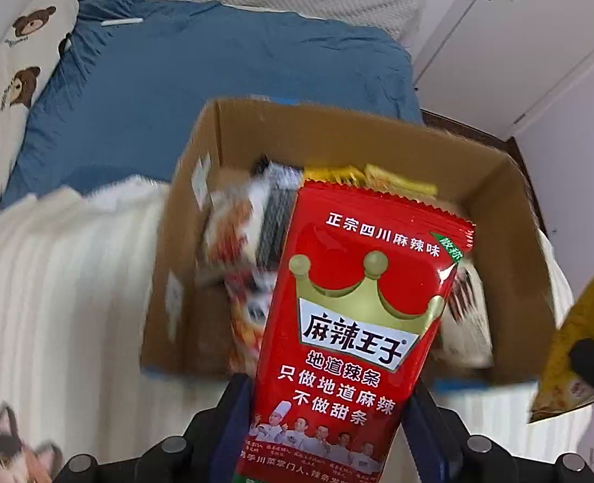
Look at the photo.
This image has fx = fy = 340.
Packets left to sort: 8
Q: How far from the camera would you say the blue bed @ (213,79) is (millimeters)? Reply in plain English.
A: From where the picture was taken, the blue bed @ (213,79) is about 930 mm away.
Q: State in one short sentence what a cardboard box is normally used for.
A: It is used for storing or carrying things.
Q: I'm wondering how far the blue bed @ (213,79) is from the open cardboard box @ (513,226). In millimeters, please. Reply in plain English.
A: The blue bed @ (213,79) lies at a distance from the open cardboard box @ (513,226) of about 914 mm.
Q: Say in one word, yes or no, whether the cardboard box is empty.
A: No
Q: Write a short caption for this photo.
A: Red snack packet above an open box
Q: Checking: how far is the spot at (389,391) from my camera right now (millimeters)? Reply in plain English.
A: In this image, the depth of the spot at (389,391) is roughly 93 mm.
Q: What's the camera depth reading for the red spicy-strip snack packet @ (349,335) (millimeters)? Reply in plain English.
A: The picture puts the red spicy-strip snack packet @ (349,335) at a depth of 96 mm.
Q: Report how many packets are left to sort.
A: 8 packets
